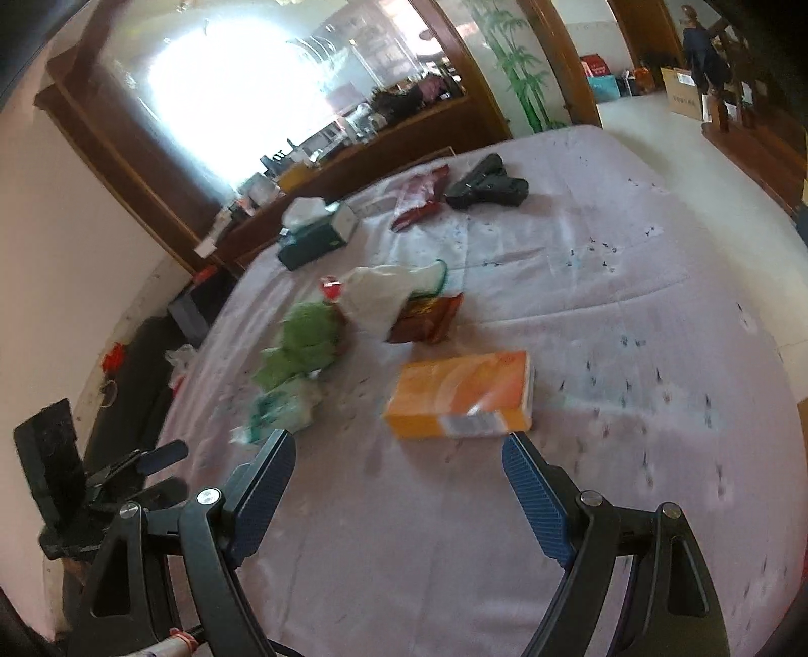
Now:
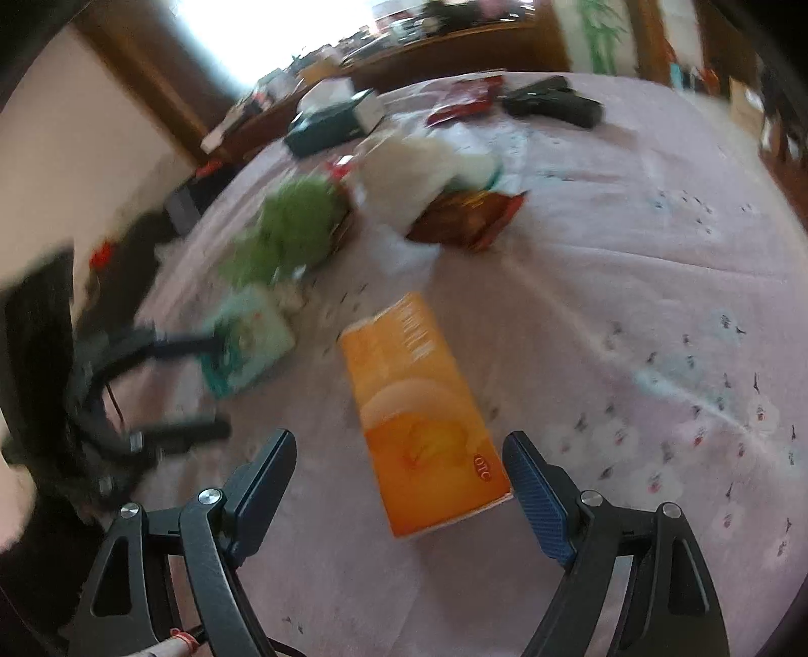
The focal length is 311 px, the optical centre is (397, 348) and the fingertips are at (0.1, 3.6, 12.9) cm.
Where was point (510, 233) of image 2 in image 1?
[458, 321]
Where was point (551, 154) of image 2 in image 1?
[486, 242]
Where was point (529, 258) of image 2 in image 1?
[472, 338]
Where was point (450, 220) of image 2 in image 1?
[413, 324]
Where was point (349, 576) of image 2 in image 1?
[366, 593]
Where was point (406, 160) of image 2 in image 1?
[376, 290]
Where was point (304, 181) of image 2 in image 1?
[306, 303]
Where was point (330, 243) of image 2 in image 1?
[334, 351]
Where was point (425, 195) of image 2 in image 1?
[394, 311]
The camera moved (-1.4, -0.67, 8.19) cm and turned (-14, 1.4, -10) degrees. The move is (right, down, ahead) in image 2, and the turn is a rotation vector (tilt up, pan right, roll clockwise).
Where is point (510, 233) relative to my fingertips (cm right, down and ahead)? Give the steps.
Same point in image 1: (458, 321)
Lens distortion: too large to triangulate
Depth ≈ 17.4 cm
Right of the camera ≈ 7.0 cm
Down from the camera ≈ -7.1 cm
Offset = (right, down, depth) - fingertips = (7.0, -7.1, 17.4) - (0.1, 3.6, 12.9) = (6.9, -10.7, 4.5) cm
Would the fingertips close on that exact spot? no
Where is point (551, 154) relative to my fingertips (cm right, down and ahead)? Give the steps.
Same point in image 1: (486, 242)
Lens distortion: too large to triangulate
Depth ≈ 19.8 cm
Right of the camera ≈ 12.8 cm
Down from the camera ≈ -16.2 cm
Offset = (right, down, depth) - fingertips = (12.8, -16.2, 19.8) - (0.1, 3.6, 12.9) = (12.7, -19.8, 6.9) cm
Would the fingertips close on that exact spot? no
